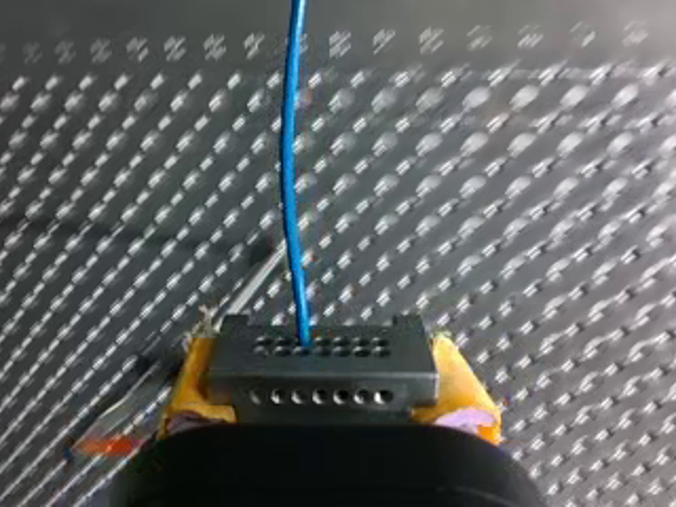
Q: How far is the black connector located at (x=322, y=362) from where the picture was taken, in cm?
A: 11.2 centimetres
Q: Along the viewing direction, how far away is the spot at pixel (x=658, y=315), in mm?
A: 302 millimetres
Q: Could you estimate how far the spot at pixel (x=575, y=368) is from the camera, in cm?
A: 32.2 centimetres
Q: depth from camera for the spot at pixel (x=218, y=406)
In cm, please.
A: 11.1 centimetres
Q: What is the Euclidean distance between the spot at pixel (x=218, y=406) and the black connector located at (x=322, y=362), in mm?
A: 20 millimetres
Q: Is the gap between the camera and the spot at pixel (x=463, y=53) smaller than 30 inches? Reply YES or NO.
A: YES
